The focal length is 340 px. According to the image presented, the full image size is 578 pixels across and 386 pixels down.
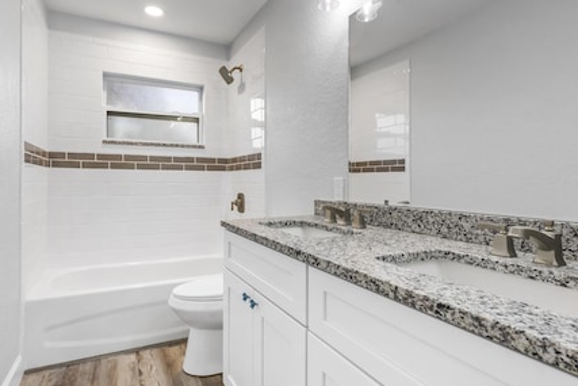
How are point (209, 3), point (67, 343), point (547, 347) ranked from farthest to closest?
point (209, 3), point (67, 343), point (547, 347)

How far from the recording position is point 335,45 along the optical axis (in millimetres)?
1800

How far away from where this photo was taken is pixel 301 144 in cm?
210

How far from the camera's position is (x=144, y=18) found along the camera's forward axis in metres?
2.69

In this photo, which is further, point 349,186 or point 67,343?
point 67,343

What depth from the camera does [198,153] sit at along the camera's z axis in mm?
3133

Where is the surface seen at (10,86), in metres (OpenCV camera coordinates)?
(-1.38, -0.53, 1.65)

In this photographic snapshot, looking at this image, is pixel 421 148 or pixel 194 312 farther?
pixel 194 312

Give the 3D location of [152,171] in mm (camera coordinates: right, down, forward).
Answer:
(-1194, -188, 2941)

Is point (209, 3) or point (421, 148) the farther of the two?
point (209, 3)

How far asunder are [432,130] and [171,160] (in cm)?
234

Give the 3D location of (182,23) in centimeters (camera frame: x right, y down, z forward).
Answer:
(-88, -138, 279)

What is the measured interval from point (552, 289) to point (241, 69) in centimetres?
265

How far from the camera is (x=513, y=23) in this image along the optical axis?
3.43 feet

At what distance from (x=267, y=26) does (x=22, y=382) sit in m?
2.67

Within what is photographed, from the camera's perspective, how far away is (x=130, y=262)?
9.36 feet

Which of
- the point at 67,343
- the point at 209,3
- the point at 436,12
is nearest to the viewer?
the point at 436,12

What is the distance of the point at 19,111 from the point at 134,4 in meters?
1.22

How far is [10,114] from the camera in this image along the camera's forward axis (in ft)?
5.41

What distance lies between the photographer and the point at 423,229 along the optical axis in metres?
1.31

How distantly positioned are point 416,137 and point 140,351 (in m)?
2.09

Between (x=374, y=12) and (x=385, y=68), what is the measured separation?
264 millimetres

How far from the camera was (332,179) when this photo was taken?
1.85 m
